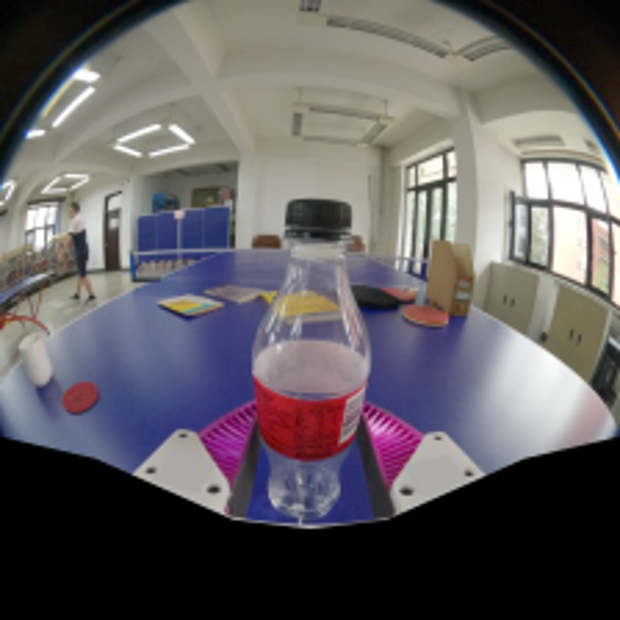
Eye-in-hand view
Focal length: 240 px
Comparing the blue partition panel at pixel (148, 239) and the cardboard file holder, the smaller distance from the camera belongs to the cardboard file holder.
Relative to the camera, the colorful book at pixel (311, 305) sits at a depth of 11.8 cm.
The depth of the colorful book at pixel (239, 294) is 82.8 cm.
